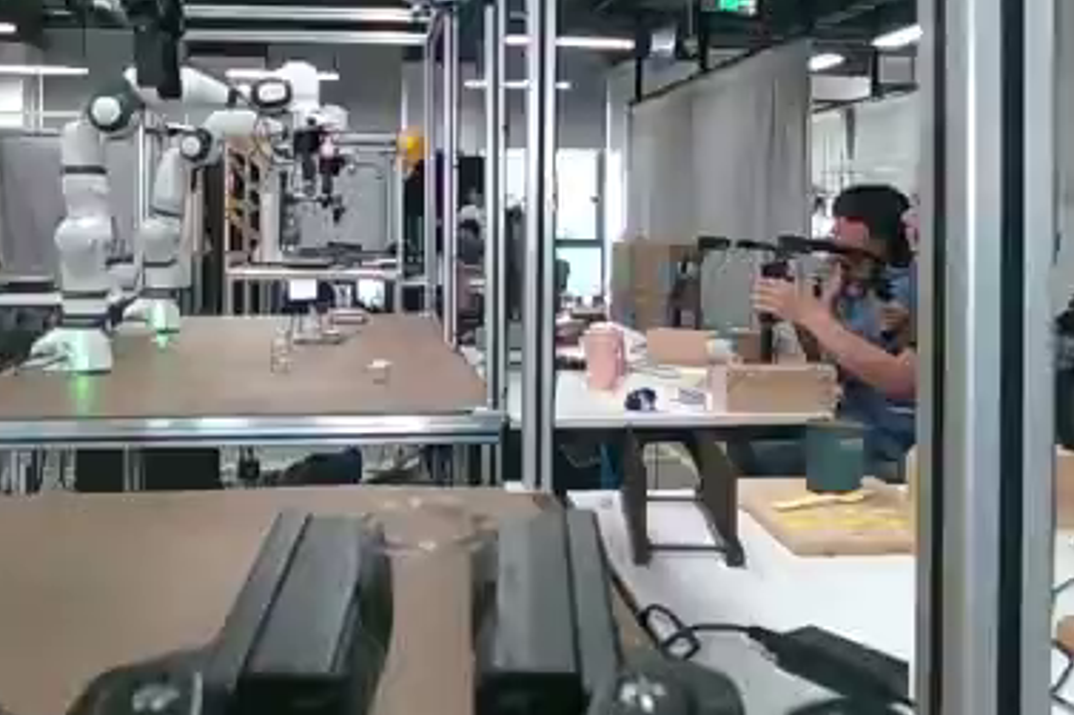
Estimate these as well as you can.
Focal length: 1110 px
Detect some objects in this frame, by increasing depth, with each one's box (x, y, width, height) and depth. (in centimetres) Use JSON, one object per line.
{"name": "wooden tray", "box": [738, 479, 176, 76], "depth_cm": 145.2}
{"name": "dark green cup", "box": [803, 422, 63, 71], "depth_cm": 159.3}
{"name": "wooden box", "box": [709, 365, 131, 54], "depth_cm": 248.6}
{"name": "pink cup", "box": [581, 325, 46, 65], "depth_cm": 277.2}
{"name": "wooden box", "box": [647, 328, 68, 39], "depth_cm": 296.8}
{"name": "cardboard box", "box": [610, 239, 88, 91], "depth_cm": 641.6}

